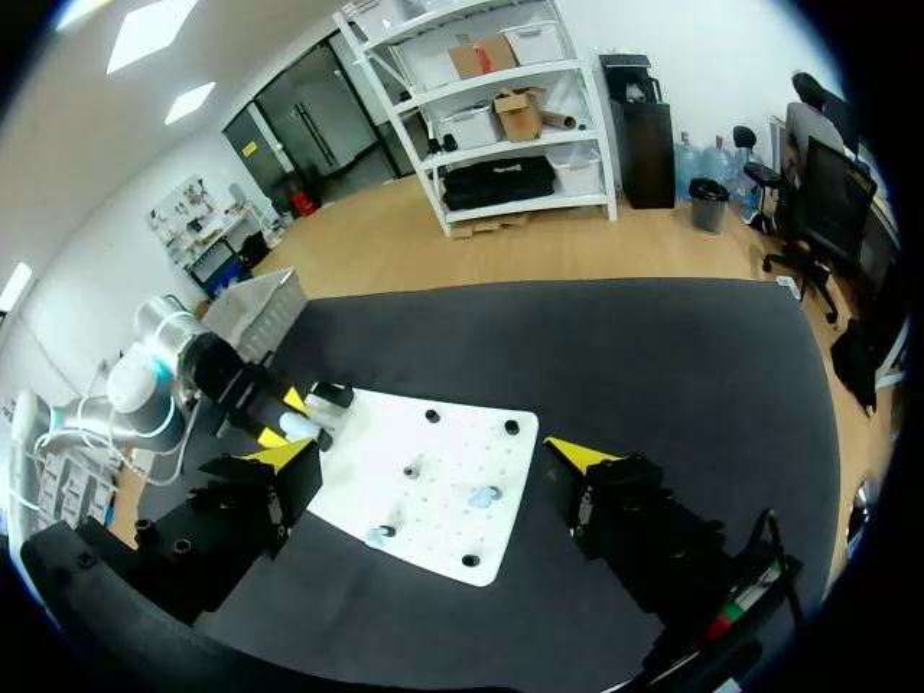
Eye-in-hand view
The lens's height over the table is 25.9 cm.
